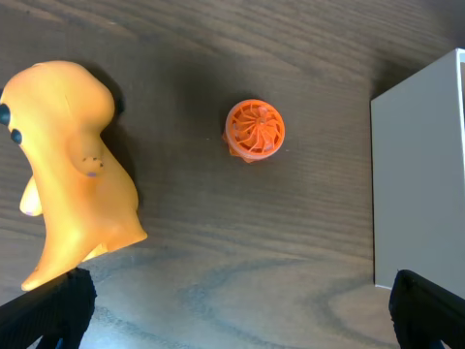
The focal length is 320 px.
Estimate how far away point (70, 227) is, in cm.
18.1
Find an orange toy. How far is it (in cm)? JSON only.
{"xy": [55, 111], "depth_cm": 19.7}
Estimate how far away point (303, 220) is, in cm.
28.9
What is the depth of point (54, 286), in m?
0.083
